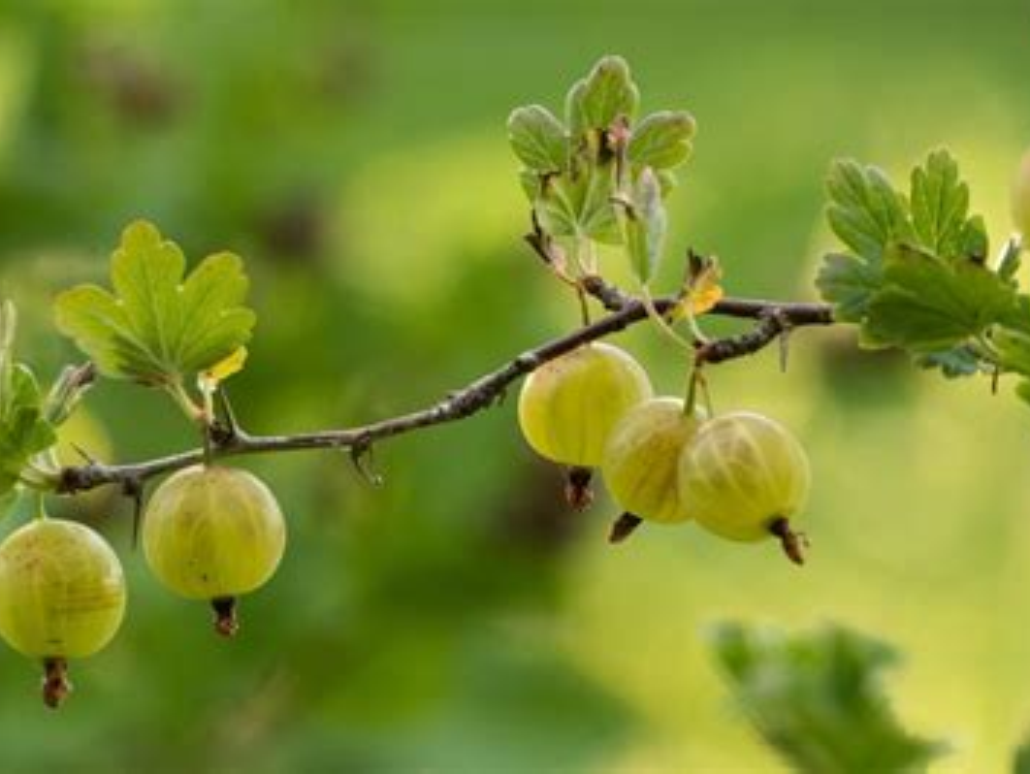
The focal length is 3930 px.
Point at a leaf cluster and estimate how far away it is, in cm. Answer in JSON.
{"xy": [600, 167], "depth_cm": 47.7}
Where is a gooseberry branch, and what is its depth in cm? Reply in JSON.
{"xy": [475, 388], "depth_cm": 45.4}
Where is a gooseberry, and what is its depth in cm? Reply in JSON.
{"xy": [56, 595], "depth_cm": 46.3}
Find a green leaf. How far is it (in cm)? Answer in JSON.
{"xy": [158, 312], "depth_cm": 48.2}
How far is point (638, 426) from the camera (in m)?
0.46
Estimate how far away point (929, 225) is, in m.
0.48
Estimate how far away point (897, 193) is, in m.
0.48
